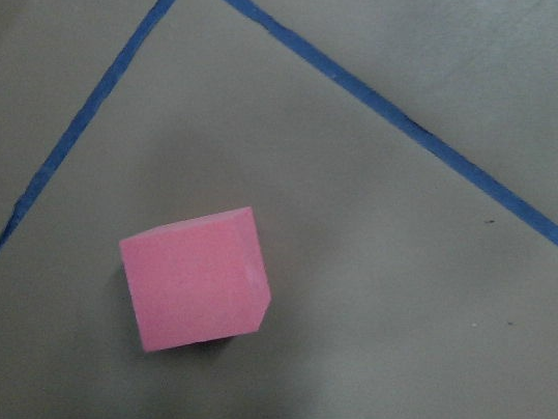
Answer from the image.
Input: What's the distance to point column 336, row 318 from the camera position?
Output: 0.288 m.
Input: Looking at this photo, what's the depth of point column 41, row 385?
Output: 0.312 m.
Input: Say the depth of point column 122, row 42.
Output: 0.286 m.
